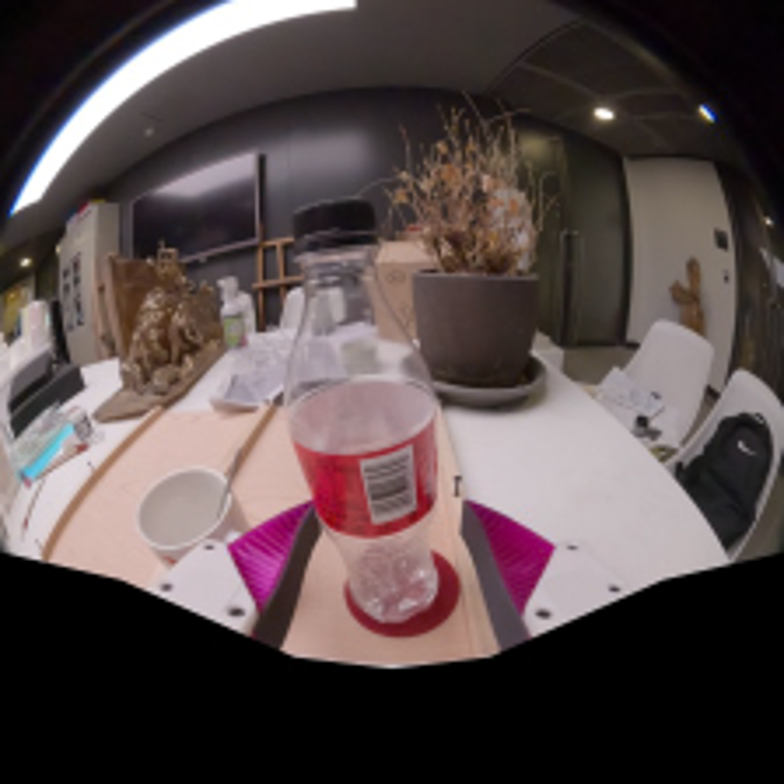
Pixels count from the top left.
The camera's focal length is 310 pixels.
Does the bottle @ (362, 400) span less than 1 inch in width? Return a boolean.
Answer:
False
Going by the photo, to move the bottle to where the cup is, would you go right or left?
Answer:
Left.
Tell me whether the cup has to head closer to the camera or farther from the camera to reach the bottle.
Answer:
Closer.
